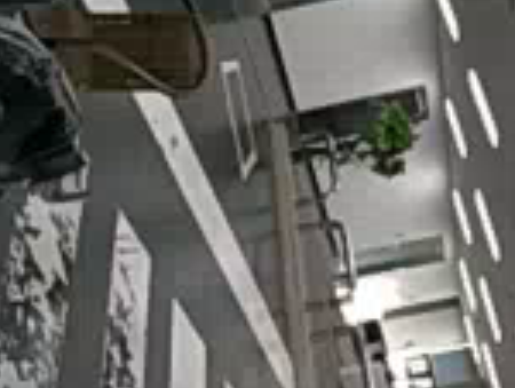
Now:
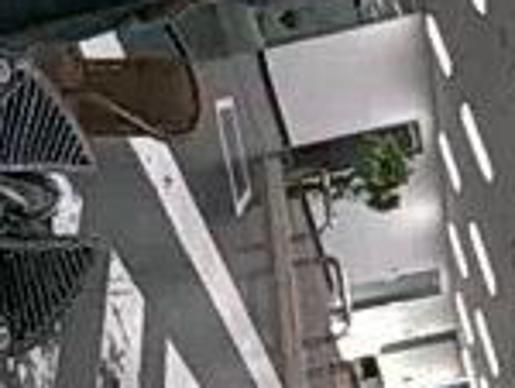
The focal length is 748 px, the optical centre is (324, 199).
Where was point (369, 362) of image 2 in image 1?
[372, 327]
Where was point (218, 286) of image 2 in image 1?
[223, 248]
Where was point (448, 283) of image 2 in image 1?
[451, 250]
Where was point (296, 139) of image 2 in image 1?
[302, 103]
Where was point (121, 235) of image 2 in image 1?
[129, 195]
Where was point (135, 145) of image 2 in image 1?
[141, 101]
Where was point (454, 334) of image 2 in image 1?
[457, 301]
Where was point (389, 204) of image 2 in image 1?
[394, 170]
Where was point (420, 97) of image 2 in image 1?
[427, 63]
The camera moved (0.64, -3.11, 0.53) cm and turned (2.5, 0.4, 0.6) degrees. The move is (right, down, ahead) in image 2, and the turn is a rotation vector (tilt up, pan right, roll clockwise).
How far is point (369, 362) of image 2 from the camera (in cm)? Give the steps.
In image 1: (372, 327)
Lens distortion: small
Without the rotation = (372, 327) rotated by (-2.5, -0.4, -0.6) degrees = (369, 360)
Parallax in y = 360 − 362 = -2 px, too small to triangulate
Depth ≈ 1144.2 cm
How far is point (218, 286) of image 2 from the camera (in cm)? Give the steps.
In image 1: (223, 248)
Lens distortion: small
Without the rotation = (223, 248) rotated by (-2.5, -0.4, -0.6) degrees = (218, 282)
Parallax in y = 282 − 286 = -4 px, too small to triangulate
Depth ≈ 547.6 cm
